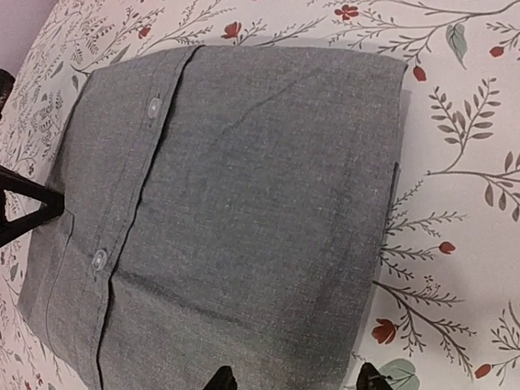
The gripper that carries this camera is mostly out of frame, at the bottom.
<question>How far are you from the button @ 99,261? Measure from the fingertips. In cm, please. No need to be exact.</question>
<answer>16 centimetres</answer>
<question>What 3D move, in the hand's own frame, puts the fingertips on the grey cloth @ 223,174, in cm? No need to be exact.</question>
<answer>left: 4 centimetres; up: 4 centimetres; forward: 9 centimetres</answer>
